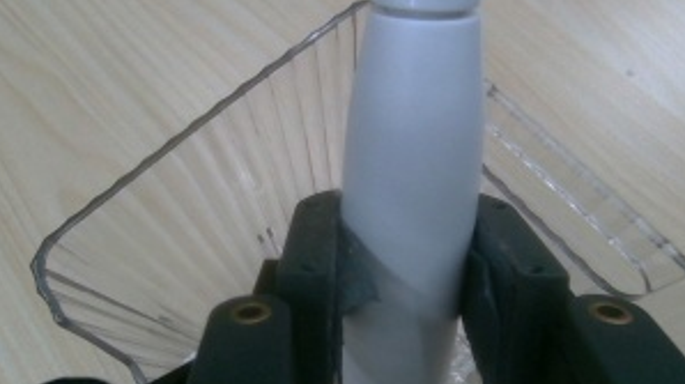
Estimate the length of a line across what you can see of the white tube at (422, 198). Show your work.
Actual size ≈ 2.3 cm
Endpoints: (342, 193), (476, 202)
Size in the image = √((476 − 342)² + (202 − 193)²) = 134 px
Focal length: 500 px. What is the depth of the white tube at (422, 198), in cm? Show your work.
Distance from the camera = focal length × actual size ÷ size in the image = 500 × 2.3 ÷ 134 = 8.6 cm
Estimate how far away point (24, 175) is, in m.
0.215
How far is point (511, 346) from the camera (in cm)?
7.5
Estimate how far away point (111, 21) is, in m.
0.250
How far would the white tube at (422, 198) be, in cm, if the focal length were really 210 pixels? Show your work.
Distance from the camera = focal length × actual size ÷ size in the image = 210 × 2.3 ÷ 134 = 3.6 cm
